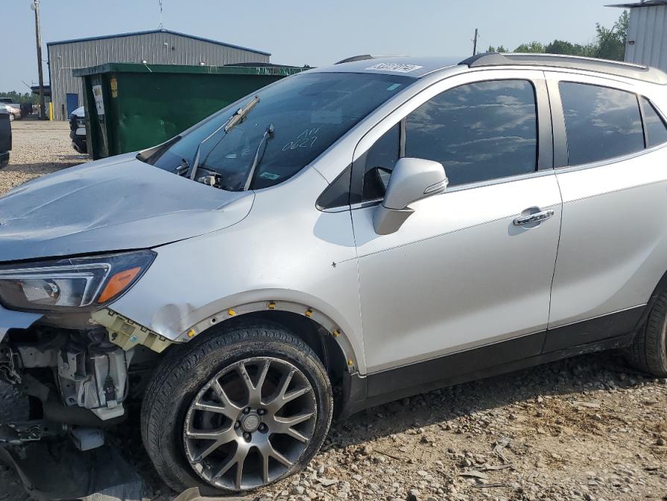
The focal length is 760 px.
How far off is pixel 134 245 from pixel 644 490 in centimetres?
254

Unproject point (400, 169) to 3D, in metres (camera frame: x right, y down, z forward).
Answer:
(0.29, -0.35, 3.32)

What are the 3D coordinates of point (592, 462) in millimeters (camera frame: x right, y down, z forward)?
(1278, 1043, 3759)

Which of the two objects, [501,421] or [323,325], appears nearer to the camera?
[323,325]

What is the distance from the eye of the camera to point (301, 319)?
3.37m

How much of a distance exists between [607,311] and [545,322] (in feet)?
1.56

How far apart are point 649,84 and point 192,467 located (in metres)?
3.40

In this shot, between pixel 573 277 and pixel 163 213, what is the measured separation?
2.16 m

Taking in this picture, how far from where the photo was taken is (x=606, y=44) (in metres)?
55.4

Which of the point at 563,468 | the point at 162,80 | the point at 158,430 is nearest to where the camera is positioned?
the point at 158,430

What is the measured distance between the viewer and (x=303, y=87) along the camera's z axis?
429 cm

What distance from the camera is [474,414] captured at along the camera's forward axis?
4238 mm

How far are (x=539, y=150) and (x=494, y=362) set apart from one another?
1120 mm

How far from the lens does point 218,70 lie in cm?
1049

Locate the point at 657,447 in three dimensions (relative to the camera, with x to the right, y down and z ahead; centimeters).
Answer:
(167, 101, 394)

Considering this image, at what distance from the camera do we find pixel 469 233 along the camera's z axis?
11.9 feet

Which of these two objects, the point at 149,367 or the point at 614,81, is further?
the point at 614,81

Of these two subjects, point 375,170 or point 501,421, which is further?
point 501,421

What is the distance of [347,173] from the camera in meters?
3.43

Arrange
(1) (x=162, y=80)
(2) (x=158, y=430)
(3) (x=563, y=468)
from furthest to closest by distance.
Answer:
(1) (x=162, y=80) > (3) (x=563, y=468) > (2) (x=158, y=430)

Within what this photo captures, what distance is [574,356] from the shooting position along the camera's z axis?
4901 millimetres

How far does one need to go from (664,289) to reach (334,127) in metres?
2.23

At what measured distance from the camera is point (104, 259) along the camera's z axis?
9.65 ft
